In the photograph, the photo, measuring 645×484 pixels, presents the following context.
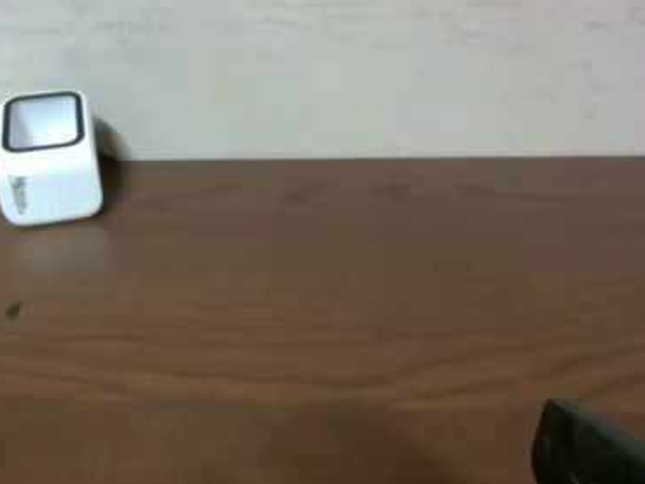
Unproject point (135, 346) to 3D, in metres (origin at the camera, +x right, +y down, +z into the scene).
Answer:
(-0.118, 0.066, 0.343)

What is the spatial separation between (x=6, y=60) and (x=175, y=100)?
176 mm

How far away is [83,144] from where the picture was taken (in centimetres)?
46.0

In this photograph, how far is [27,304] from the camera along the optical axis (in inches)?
14.73

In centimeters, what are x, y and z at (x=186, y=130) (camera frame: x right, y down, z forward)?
(-14.2, -11.6, 57.7)

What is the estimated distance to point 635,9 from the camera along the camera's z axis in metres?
0.54

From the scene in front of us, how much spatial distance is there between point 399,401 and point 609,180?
0.36 metres

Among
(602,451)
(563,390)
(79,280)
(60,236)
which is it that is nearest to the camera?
(602,451)

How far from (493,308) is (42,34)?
47.3 cm

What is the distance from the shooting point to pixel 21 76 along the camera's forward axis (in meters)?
0.54

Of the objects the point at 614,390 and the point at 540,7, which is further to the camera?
the point at 540,7

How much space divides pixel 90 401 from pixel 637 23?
54.9cm

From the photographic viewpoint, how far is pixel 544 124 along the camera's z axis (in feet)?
1.94

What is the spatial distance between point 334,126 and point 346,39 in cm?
8.5

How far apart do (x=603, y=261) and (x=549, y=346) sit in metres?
0.12

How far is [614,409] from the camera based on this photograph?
323 millimetres

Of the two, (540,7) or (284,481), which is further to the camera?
(540,7)

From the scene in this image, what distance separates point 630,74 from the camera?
56.8 centimetres

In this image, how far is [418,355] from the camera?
13.80 inches

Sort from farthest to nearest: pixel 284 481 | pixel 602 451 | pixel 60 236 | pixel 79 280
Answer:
pixel 60 236
pixel 79 280
pixel 284 481
pixel 602 451

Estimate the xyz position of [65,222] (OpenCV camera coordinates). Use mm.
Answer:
(-227, -17, 475)

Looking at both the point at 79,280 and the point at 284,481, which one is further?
the point at 79,280

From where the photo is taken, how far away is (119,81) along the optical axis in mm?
548
